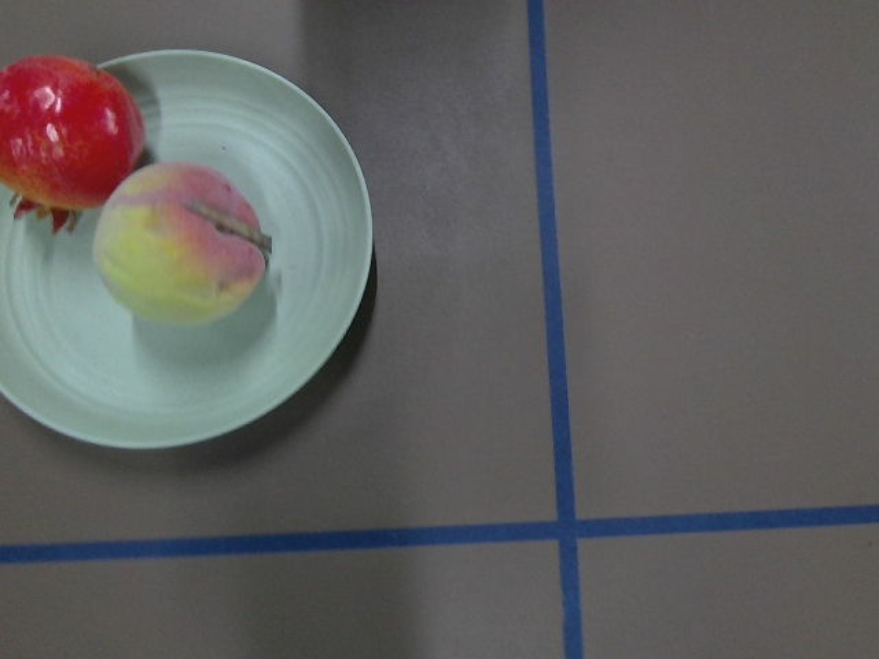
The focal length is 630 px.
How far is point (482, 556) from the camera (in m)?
0.34
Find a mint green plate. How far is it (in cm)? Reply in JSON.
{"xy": [107, 378], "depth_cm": 34.2}
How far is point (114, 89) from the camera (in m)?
0.31
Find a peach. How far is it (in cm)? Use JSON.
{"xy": [179, 247], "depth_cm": 28.8}
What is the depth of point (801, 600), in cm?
33.5
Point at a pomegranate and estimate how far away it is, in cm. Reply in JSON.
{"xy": [72, 124], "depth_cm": 29.8}
